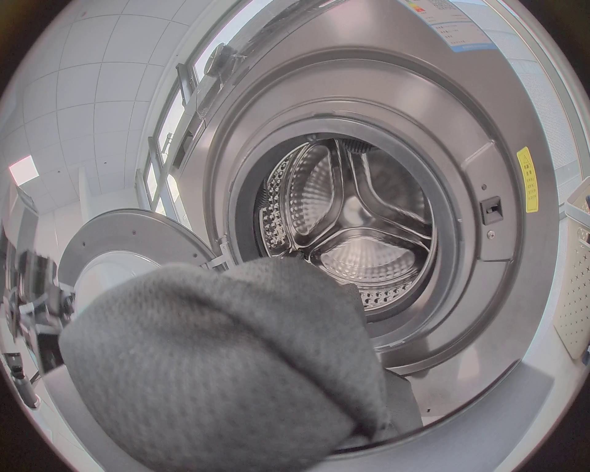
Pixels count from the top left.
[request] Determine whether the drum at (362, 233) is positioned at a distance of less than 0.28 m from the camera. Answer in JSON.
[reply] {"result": false}
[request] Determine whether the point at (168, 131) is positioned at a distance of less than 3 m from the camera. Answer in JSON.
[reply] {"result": true}
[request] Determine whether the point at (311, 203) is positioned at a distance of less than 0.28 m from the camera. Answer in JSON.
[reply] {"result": false}
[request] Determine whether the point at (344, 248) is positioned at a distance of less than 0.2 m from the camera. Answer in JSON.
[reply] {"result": false}
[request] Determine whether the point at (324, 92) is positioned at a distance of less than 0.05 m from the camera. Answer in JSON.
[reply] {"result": false}
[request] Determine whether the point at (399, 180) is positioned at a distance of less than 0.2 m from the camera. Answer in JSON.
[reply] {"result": false}
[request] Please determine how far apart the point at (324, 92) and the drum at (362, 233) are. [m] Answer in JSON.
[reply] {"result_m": 0.372}
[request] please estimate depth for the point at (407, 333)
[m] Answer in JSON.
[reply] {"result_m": 0.150}
